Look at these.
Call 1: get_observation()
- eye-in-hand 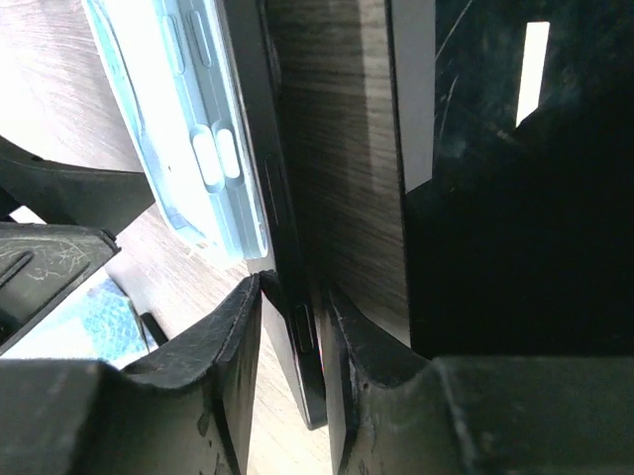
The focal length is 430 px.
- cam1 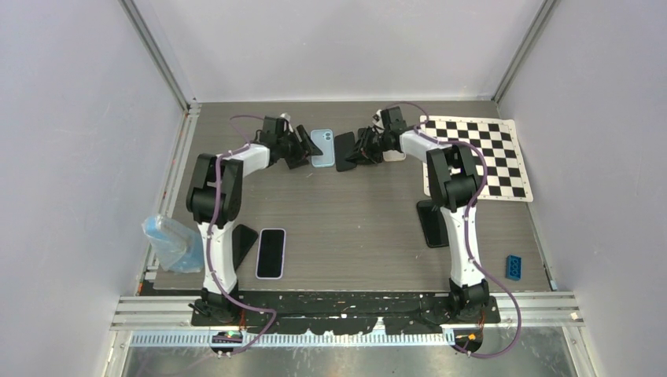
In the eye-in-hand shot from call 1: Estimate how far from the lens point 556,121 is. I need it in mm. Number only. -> 67
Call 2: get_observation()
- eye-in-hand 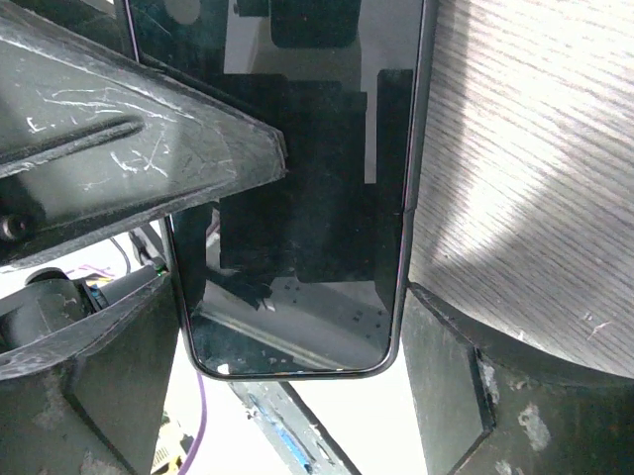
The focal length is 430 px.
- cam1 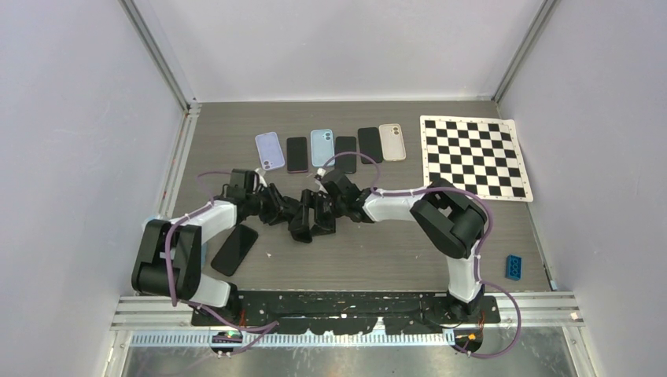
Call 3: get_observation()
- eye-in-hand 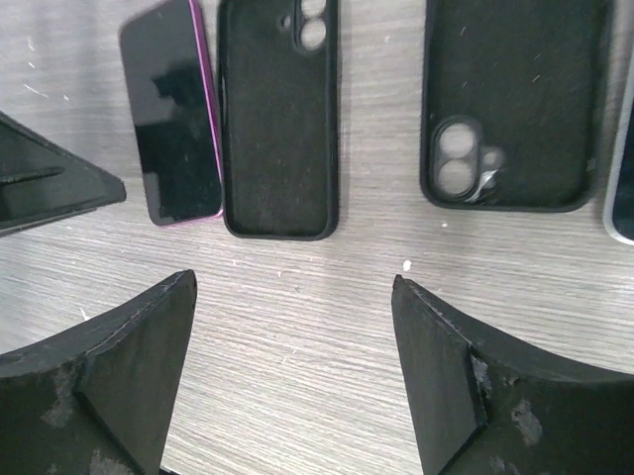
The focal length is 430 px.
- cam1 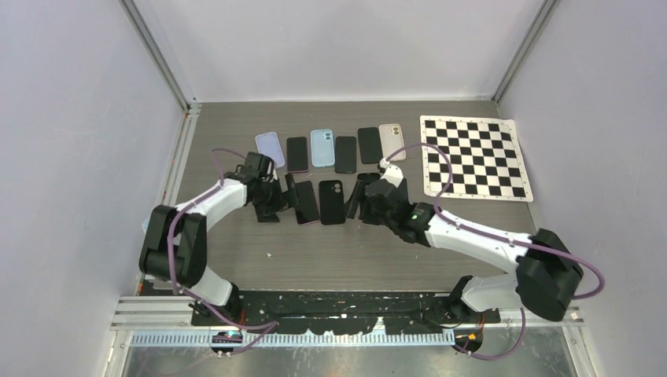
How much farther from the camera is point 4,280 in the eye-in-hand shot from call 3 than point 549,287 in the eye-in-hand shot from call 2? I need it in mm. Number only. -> 295
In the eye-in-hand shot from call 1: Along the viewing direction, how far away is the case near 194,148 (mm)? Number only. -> 154
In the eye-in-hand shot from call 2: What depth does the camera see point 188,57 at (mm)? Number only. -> 104
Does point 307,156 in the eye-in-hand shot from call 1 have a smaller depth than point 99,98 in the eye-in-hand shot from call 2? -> No.
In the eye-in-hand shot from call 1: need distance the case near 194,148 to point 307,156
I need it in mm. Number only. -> 51
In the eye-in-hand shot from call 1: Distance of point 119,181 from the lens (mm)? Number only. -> 235
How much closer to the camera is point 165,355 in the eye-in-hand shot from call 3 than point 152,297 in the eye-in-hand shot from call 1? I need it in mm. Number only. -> 316
